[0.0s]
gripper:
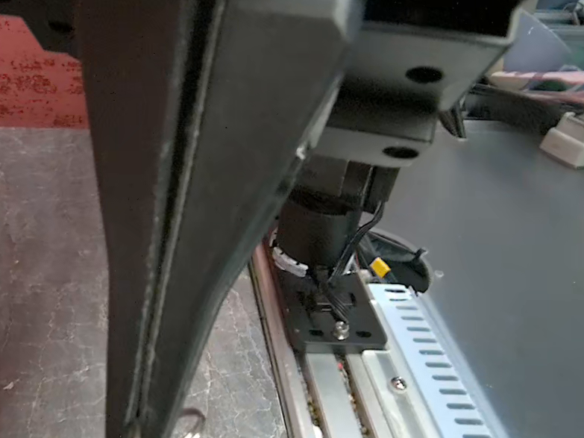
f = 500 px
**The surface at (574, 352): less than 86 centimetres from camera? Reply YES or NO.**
YES

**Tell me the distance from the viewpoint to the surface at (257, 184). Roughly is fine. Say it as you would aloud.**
eight centimetres

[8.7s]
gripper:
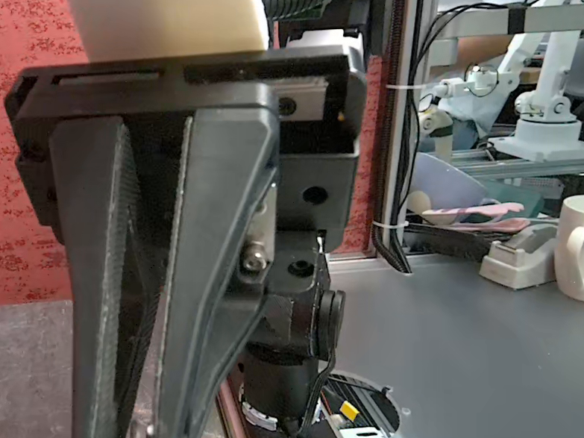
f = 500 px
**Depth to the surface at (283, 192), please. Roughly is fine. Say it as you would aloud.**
fifteen centimetres

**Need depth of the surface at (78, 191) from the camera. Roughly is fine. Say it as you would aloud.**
eleven centimetres

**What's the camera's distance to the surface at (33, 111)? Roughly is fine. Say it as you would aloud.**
twelve centimetres

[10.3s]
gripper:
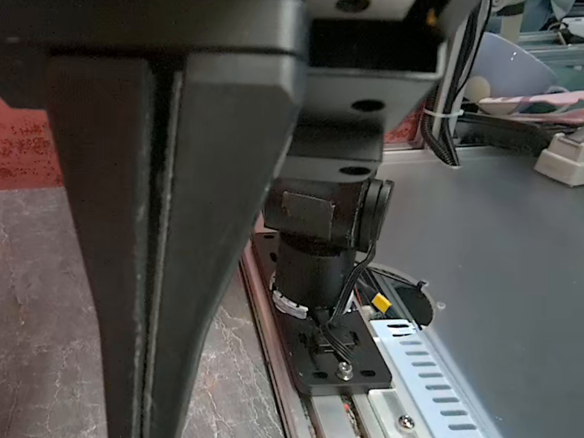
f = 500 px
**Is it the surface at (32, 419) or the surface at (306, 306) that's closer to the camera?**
the surface at (32, 419)

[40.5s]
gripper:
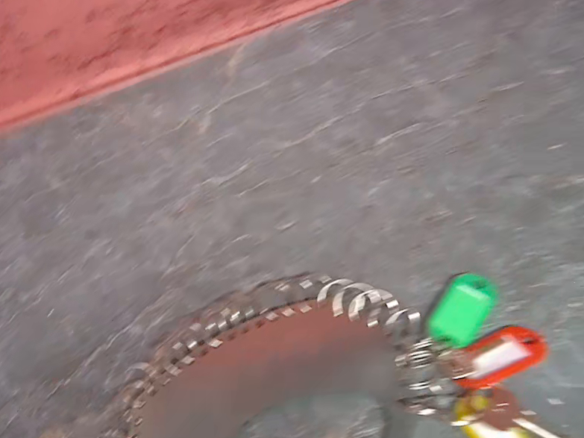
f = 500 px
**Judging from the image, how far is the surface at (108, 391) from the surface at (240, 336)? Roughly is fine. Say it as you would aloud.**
nine centimetres

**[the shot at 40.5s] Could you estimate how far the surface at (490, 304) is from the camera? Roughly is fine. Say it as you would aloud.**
thirty-three centimetres

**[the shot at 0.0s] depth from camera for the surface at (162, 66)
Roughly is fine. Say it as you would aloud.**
eight centimetres

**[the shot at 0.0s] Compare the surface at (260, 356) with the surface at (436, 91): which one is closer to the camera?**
the surface at (436, 91)

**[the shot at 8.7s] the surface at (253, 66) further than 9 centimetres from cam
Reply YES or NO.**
YES

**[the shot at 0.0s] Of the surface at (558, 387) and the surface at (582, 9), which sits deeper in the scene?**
the surface at (582, 9)

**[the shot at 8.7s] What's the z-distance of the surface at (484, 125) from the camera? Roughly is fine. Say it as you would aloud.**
one hundred thirty-two centimetres

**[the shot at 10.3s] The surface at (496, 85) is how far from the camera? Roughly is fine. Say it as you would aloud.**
eighty-three centimetres

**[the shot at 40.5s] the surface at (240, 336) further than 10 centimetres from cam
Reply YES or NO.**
YES

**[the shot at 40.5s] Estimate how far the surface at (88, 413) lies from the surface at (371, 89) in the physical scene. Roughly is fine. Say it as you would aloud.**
thirty-one centimetres

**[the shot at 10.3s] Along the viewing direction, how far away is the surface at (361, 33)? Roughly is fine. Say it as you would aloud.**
eleven centimetres

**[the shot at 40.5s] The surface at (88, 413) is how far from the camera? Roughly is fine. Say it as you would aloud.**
twenty-nine centimetres

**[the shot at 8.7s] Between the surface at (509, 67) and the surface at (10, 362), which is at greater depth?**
the surface at (509, 67)

